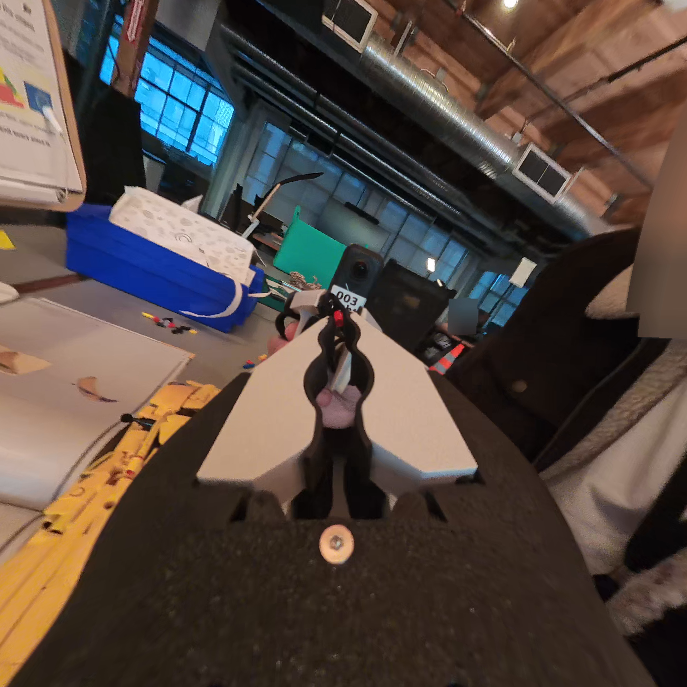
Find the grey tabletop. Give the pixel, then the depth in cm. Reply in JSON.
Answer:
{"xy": [122, 308], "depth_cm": 44.1}

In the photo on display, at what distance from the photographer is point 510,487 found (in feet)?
0.20

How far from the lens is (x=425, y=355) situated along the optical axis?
160.19 inches

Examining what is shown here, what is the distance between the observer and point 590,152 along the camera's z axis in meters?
3.32

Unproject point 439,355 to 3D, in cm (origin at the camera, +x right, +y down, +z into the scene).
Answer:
(129.1, 16.1, 387.3)

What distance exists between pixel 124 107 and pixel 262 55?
14.950 ft

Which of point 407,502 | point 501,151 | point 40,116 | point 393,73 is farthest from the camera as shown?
point 501,151

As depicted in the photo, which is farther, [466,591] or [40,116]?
[40,116]

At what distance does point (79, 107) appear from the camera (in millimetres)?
523

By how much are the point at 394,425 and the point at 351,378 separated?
3.9cm

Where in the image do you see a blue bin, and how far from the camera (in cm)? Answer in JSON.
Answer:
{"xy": [149, 267], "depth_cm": 47.1}

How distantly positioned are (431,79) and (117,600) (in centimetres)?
414.2

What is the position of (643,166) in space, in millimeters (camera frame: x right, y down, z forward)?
(3305, -1951, 3179)

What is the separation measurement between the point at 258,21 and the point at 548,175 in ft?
14.58

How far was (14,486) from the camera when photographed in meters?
0.17

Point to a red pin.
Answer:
[337,316]

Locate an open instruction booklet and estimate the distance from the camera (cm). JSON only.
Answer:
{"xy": [74, 371], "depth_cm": 28.7}

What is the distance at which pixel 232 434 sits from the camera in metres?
0.07

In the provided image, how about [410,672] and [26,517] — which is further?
[26,517]

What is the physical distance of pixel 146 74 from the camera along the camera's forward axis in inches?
196.53

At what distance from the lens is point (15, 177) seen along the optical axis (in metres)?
0.28
